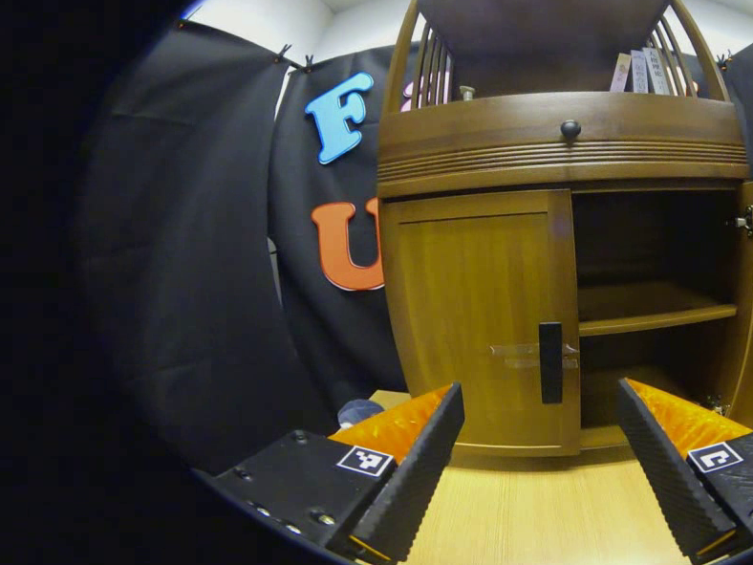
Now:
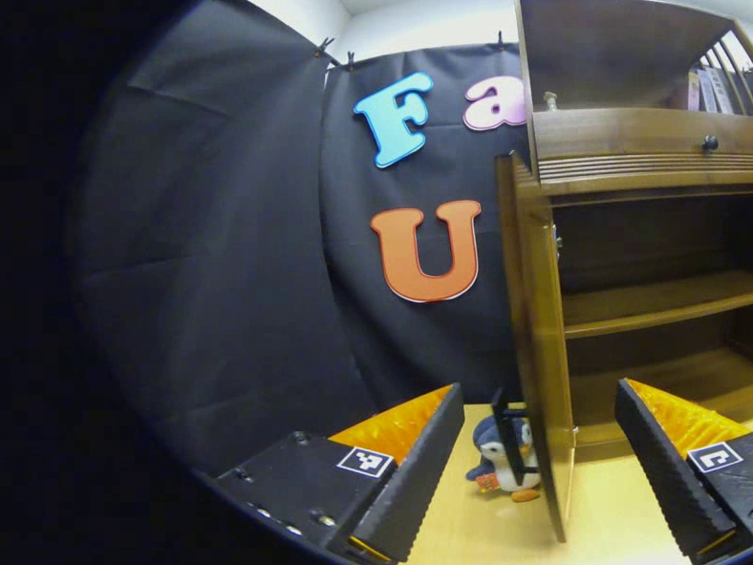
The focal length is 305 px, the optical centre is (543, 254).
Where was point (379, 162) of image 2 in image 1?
[322, 158]
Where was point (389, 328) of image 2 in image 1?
[325, 313]
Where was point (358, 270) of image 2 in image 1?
[300, 258]
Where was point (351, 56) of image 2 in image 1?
[309, 59]
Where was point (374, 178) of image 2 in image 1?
[317, 173]
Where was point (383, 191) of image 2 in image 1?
[324, 186]
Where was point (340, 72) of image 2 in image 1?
[299, 74]
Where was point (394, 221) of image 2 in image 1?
[330, 214]
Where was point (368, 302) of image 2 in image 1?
[307, 288]
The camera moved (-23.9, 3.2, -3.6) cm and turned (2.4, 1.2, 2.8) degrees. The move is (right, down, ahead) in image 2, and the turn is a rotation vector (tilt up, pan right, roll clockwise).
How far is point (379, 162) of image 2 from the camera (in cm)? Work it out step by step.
Match in image 1: (322, 158)
Lens distortion: too large to triangulate
Estimated depth ≈ 75.1 cm
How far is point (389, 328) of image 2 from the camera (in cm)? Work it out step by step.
Match in image 1: (325, 313)
Lens distortion: too large to triangulate
Estimated depth ≈ 75.1 cm
